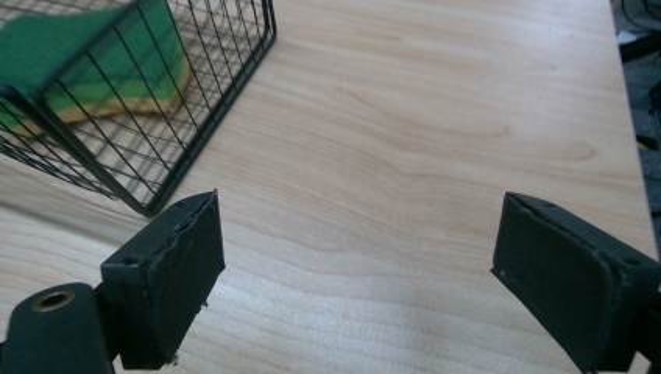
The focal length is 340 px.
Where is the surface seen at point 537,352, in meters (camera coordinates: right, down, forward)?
(0.078, 0.062, 0.126)

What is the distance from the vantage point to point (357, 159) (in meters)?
0.173

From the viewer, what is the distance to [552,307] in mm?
73

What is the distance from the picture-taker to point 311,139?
7.10 inches

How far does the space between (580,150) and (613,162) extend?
0.016 meters

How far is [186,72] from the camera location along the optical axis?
0.655 feet

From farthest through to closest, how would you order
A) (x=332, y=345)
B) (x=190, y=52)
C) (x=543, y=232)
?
(x=190, y=52) > (x=332, y=345) > (x=543, y=232)

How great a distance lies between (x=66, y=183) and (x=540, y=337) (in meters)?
0.224

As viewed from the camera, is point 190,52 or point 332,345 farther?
point 190,52

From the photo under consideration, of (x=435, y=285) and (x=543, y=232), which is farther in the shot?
(x=435, y=285)

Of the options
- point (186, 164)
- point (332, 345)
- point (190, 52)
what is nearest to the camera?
point (332, 345)

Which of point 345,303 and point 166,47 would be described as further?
point 166,47

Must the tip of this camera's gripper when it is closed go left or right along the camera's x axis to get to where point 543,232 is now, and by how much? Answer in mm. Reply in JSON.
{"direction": "right", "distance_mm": 38}

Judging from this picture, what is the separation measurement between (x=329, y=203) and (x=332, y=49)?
0.375 ft

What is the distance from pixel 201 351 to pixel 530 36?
264 mm

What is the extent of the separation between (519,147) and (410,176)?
0.062m

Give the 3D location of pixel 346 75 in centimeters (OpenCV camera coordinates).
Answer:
(1.0, -6.8, 20.6)

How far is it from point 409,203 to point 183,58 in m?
0.153

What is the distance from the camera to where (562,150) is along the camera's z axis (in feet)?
0.575

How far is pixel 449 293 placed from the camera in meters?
0.138

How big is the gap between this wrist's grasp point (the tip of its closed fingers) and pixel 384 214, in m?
0.048

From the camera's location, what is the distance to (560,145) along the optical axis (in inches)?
6.96

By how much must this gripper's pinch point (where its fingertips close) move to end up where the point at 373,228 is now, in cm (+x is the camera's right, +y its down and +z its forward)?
(1.1, 1.2, 4.1)

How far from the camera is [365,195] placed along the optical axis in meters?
0.162

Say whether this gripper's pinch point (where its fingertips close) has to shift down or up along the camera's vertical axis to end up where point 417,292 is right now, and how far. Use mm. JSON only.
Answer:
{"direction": "down", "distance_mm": 37}

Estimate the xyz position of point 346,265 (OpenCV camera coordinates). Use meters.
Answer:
(0.007, 0.034, 0.144)

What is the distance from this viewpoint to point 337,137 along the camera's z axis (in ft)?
0.594
